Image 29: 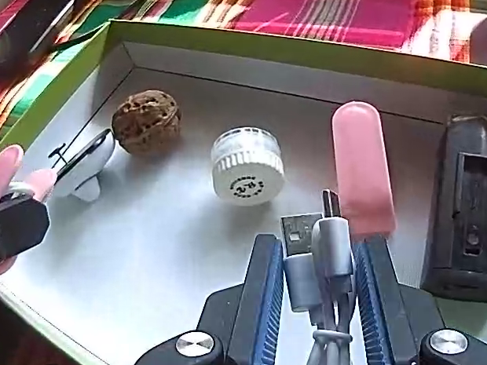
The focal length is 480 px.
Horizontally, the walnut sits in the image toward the left.
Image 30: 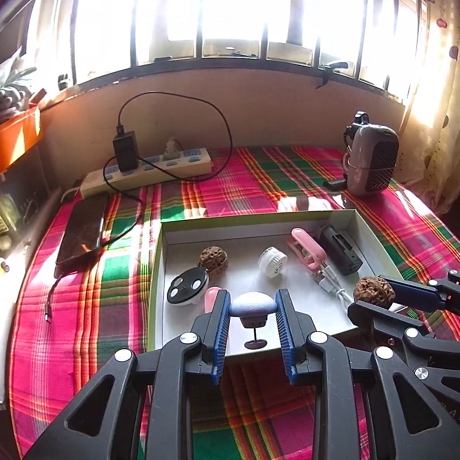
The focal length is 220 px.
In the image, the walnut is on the right.
